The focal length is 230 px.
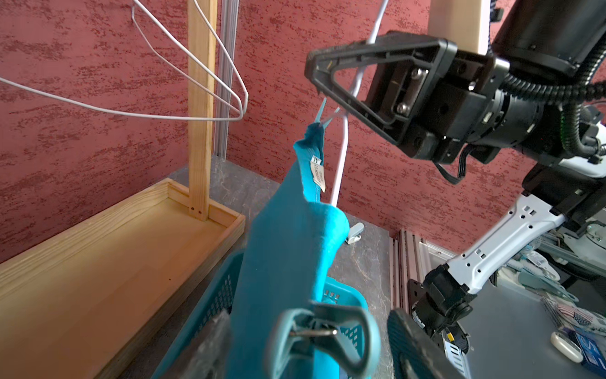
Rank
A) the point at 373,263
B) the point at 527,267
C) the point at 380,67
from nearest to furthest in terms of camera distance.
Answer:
the point at 380,67
the point at 373,263
the point at 527,267

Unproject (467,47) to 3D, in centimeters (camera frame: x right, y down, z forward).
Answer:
(10.5, -8.5, 14.5)

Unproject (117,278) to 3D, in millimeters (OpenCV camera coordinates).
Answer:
(-341, 154, 436)

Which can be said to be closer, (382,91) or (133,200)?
(382,91)

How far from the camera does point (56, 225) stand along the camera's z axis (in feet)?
1.562

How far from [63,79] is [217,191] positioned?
0.390m

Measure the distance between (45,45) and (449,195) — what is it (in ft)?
3.097

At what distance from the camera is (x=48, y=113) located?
0.397 metres

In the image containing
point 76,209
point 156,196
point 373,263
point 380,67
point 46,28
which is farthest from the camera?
point 373,263

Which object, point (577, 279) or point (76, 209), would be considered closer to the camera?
point (76, 209)

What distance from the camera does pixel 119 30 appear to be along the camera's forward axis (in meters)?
0.447

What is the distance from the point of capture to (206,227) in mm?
586

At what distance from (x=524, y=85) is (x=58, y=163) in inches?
26.36

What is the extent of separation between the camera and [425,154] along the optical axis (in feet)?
0.519

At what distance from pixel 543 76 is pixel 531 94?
2.0 centimetres

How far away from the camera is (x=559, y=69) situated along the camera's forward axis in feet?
0.537

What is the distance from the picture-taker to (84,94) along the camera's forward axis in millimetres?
434

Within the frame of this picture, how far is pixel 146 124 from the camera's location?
1.890ft

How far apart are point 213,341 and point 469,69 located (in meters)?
0.187

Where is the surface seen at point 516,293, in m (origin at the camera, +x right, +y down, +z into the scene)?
(0.665, 0.302, 0.701)

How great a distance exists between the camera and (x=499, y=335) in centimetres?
56.3

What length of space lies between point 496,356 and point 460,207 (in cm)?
36.7

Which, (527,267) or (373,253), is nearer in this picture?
(373,253)
